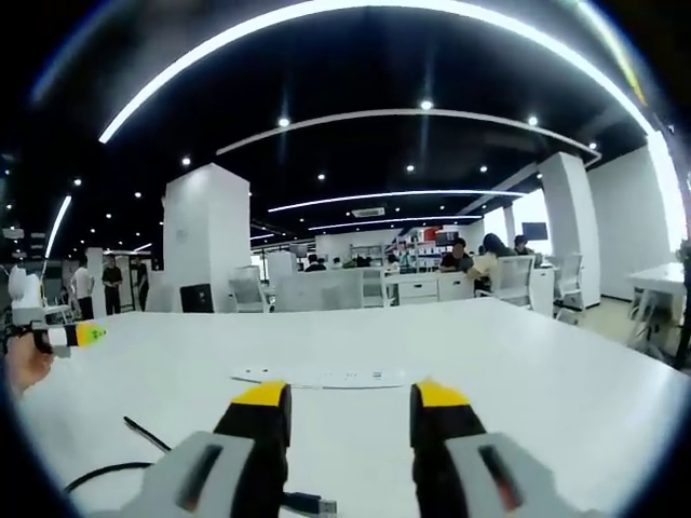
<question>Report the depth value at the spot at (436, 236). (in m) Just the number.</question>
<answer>4.94</answer>
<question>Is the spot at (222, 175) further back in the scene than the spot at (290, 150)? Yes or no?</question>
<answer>no</answer>
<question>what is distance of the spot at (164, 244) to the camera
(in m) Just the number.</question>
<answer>2.57</answer>
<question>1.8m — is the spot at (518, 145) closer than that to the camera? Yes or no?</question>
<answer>no</answer>
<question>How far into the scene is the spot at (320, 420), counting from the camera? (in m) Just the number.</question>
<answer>0.23</answer>
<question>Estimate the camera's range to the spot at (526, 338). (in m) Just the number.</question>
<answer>0.36</answer>
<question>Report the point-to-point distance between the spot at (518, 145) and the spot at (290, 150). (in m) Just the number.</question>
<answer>3.95</answer>
